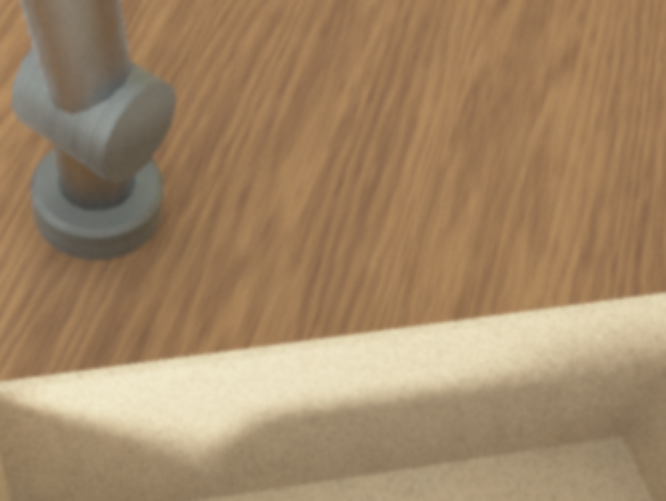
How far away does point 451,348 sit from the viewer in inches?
20.25

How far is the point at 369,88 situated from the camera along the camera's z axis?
84.3cm

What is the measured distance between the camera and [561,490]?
64.6 centimetres

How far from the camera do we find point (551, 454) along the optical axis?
0.66 meters

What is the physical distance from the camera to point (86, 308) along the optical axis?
2.190 feet

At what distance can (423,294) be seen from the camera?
72.4 cm

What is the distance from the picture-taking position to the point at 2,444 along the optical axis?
475 mm

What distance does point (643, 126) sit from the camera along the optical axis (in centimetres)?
86.4

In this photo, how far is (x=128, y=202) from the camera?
0.69 metres
